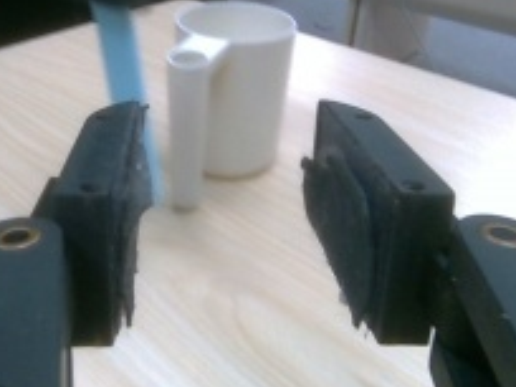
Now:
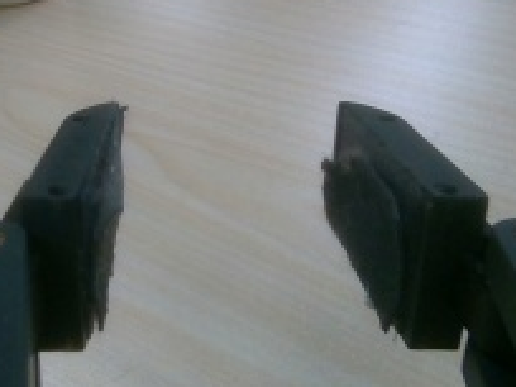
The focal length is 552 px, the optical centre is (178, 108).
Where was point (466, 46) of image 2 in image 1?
out of view
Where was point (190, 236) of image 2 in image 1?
out of view
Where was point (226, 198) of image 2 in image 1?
out of view
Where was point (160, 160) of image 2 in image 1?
out of view
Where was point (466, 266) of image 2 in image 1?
on the gripper
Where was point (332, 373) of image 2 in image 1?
out of view
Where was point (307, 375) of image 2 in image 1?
out of view
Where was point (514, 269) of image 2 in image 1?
on the gripper
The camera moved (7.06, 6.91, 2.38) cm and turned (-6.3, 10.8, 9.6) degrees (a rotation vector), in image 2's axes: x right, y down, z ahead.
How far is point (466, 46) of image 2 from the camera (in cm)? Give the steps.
In image 1: out of view, so can't triangulate
Depth ≈ 28.6 cm
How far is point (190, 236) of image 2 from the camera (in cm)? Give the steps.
In image 1: out of view, so can't triangulate
Depth ≈ 18.6 cm
